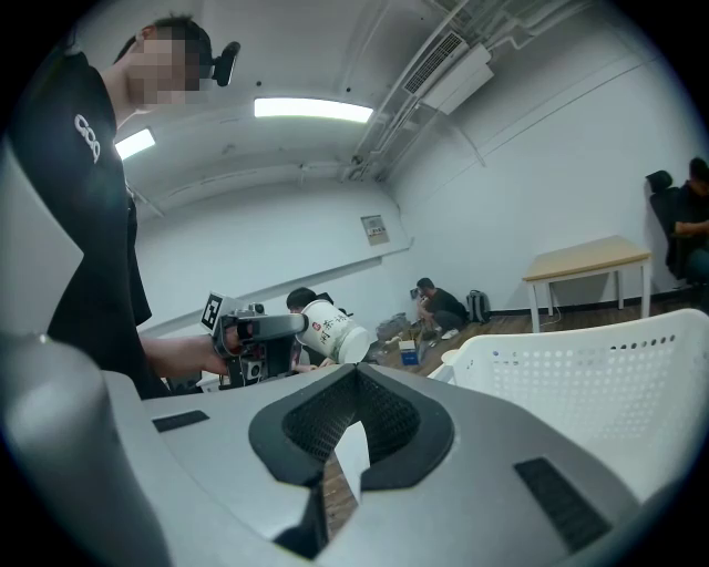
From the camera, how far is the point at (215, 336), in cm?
20.0 centimeters.
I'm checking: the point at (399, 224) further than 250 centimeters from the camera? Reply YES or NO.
YES.
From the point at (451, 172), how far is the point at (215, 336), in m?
2.976 meters.
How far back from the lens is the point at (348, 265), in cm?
277.7 centimeters.
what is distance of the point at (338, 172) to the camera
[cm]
270.4 centimeters.
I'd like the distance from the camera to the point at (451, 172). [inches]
79.6 inches.
